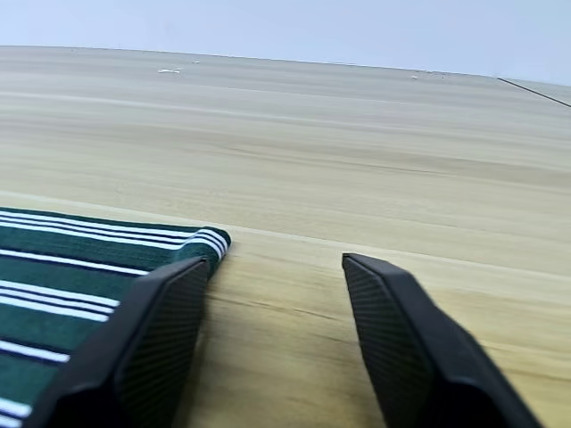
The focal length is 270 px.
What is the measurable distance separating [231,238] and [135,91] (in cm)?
30.1

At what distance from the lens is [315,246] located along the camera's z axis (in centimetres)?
13.9

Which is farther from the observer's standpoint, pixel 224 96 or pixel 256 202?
pixel 224 96

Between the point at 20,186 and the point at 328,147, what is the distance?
219 mm

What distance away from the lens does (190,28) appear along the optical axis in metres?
0.510

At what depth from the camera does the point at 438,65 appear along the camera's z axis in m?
0.487

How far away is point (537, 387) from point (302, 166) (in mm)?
171

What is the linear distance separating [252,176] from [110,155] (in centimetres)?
11.2

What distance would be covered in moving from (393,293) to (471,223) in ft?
0.414

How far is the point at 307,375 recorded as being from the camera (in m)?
0.090

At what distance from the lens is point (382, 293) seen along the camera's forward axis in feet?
0.227

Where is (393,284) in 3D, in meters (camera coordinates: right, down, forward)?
(0.028, 0.014, 0.068)

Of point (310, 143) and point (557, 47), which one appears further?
point (557, 47)

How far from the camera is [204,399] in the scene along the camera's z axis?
85mm

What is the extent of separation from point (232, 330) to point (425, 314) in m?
0.069

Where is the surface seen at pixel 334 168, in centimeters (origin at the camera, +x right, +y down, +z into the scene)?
(3.8, -4.5, 20.5)

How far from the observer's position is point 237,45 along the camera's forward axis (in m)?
0.520

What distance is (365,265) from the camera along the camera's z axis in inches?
3.25

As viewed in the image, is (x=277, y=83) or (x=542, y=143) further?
(x=277, y=83)

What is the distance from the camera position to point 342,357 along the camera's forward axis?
9.5 cm

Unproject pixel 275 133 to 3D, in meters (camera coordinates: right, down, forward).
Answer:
(-0.008, -0.090, 0.254)

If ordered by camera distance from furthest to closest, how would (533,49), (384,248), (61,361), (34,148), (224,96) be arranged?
(533,49) → (224,96) → (34,148) → (384,248) → (61,361)

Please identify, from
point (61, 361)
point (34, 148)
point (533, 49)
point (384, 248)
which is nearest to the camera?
point (61, 361)
